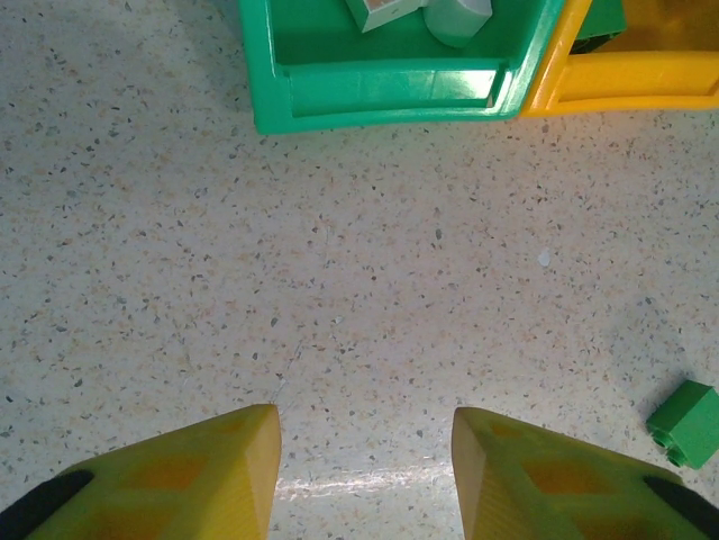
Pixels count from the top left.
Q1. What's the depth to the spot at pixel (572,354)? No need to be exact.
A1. Roughly 25 cm.

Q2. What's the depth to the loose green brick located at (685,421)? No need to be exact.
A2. Roughly 25 cm.

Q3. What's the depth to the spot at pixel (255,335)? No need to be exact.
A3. Roughly 21 cm.

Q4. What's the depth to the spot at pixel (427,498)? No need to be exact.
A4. Roughly 23 cm.

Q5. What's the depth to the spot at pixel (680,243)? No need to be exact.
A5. Roughly 26 cm.

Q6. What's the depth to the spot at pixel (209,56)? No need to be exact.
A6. Roughly 20 cm.

